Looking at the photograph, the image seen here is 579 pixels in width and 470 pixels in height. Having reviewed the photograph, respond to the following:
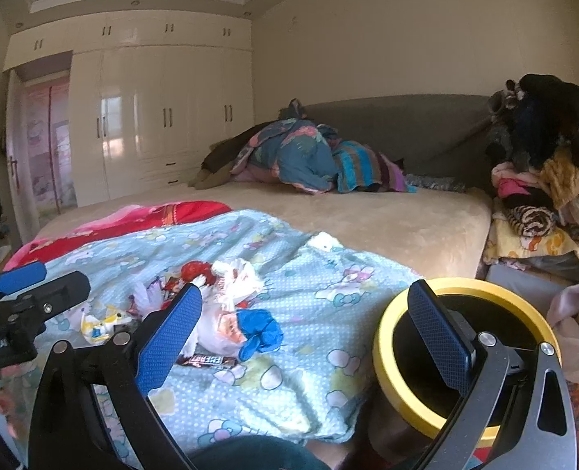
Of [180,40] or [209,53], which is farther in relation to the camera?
[209,53]

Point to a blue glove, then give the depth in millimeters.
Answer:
(261, 334), 281 millimeters

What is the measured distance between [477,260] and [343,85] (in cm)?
194.3

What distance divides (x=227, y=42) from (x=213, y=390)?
3.619 meters

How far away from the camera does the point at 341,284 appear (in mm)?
416

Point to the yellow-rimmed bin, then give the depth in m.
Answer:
(388, 350), 0.234 m

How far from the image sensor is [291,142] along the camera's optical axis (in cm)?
117.9

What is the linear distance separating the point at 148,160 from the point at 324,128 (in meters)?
2.021

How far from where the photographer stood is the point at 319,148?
1190 mm

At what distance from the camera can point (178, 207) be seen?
829 millimetres

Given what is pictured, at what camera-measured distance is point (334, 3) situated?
167.4 centimetres

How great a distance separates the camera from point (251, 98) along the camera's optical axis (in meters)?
3.032

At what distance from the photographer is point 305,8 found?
1935mm

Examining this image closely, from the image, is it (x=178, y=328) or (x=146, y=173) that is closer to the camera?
(x=178, y=328)

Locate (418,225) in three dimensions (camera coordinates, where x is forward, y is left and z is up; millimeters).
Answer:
(699, -393, 23)

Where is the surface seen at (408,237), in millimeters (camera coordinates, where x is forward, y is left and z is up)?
(626, -319, -11)

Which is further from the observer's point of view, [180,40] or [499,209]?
[180,40]

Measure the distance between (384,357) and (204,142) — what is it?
3.071 m

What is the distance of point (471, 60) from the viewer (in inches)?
41.88
